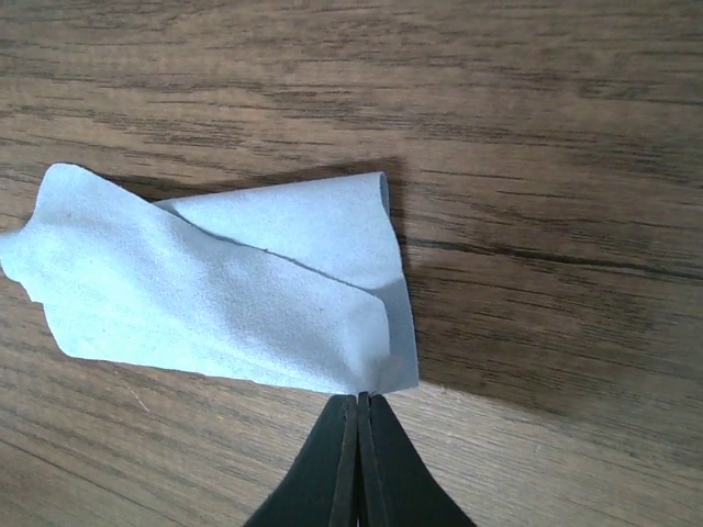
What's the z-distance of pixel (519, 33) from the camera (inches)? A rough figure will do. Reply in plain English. Relative to the camera, pixel (519, 33) sits at a depth of 3 inches.
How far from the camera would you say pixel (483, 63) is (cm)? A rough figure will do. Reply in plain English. Relative to the camera, pixel (483, 63) sits at a depth of 8 centimetres.
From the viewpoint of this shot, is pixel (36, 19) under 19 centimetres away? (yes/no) Yes.
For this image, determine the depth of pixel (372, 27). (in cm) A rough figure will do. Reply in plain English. Pixel (372, 27) sits 9 centimetres from the camera.
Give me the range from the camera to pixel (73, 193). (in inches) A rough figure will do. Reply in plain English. The distance from the camera to pixel (73, 193) is 5 inches.
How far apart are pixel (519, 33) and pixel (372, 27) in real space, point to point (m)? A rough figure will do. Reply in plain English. Between pixel (519, 33) and pixel (372, 27), the distance is 0.03 metres.
